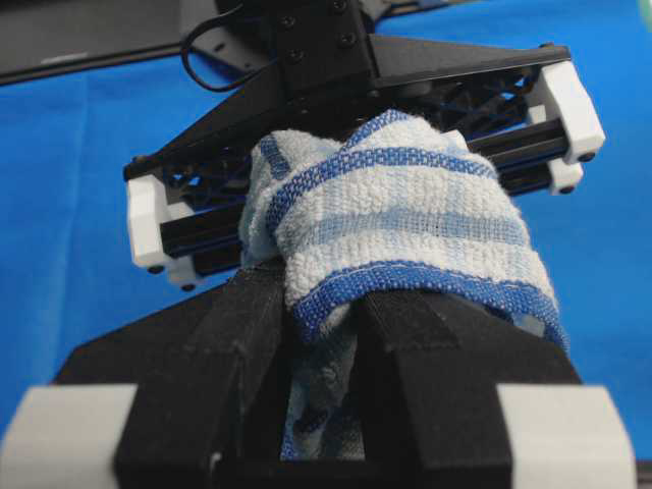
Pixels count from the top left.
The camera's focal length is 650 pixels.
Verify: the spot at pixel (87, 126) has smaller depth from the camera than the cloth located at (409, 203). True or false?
false
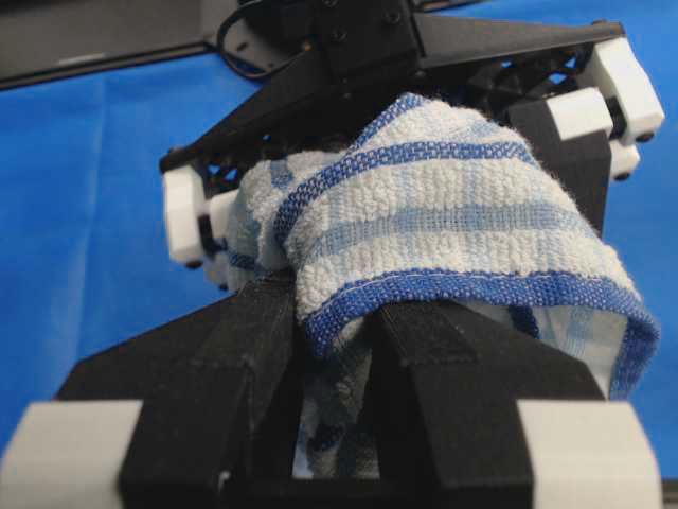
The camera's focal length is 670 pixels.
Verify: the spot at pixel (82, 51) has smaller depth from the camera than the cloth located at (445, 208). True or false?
false
